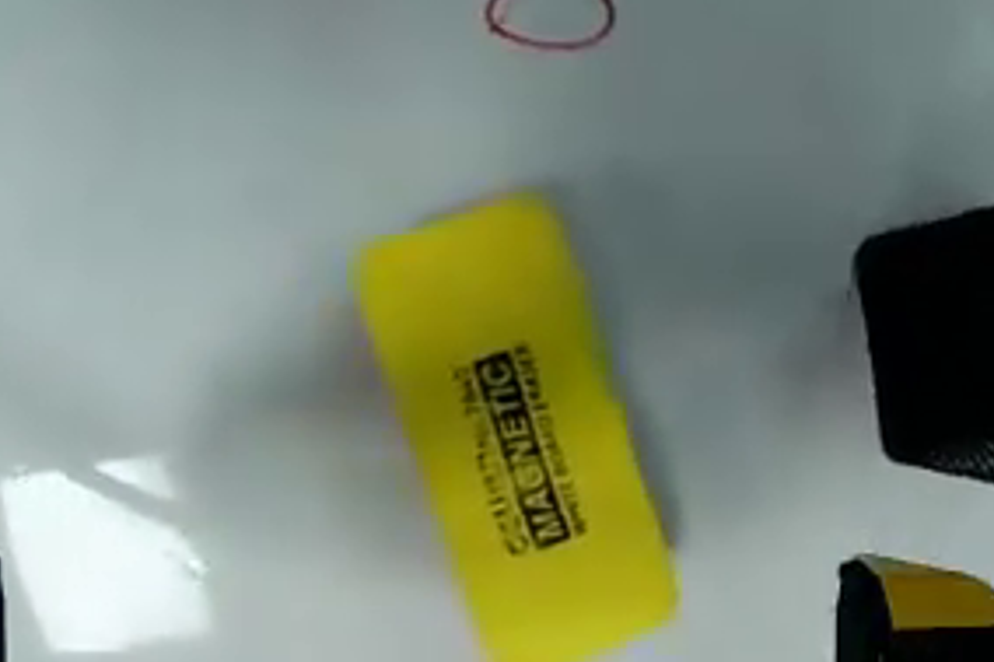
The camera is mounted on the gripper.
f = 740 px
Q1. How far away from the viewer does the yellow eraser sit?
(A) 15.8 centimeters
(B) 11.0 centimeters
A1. A

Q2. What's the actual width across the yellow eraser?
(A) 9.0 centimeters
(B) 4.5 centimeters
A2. B

